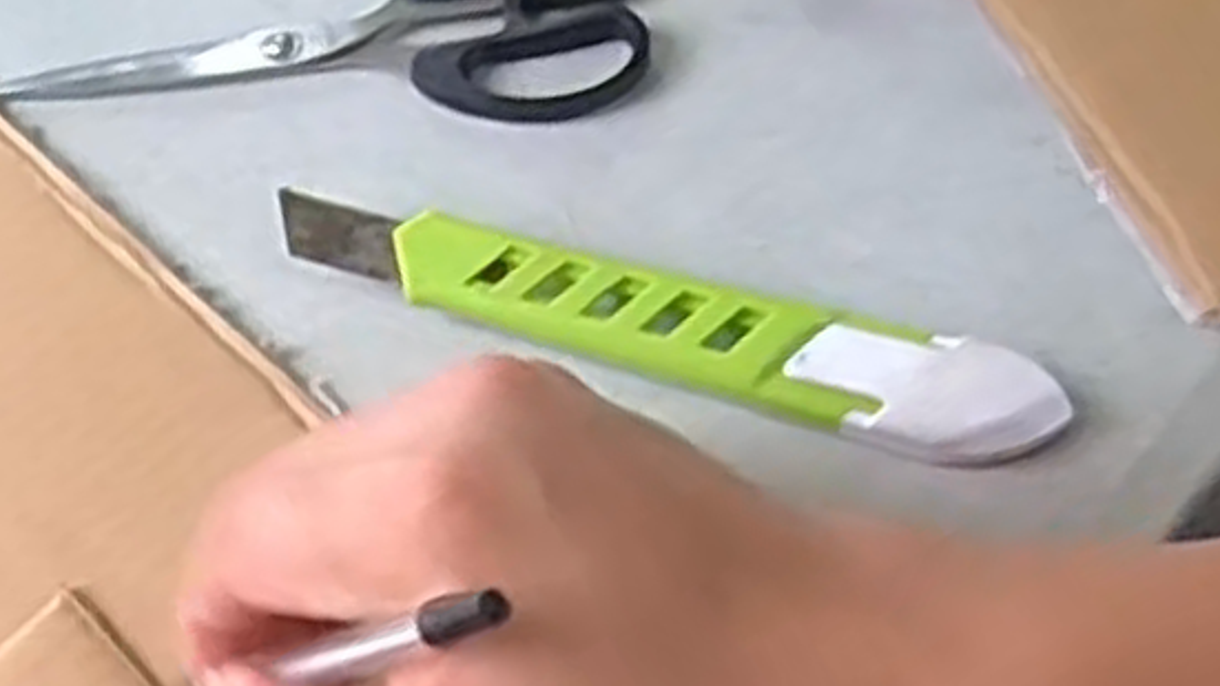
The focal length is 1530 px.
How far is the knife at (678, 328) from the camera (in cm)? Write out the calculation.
Edge pixels: (284, 243), (1072, 427)
Real span parallel to the image plane: about 19.3 cm
Span in the image = sqrt((1072 - 284)^2 + (427 - 243)^2) = 809 px
Distance = focal length * real span / span in the image = 1530 * 19.3 / 809 = 36.5 cm
